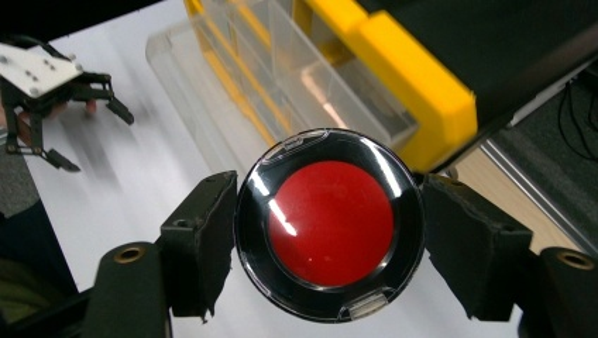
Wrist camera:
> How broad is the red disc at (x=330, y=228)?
The red disc at (x=330, y=228) measures 3.3 centimetres across.
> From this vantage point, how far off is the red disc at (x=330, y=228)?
The red disc at (x=330, y=228) has a depth from the camera of 8.2 centimetres.
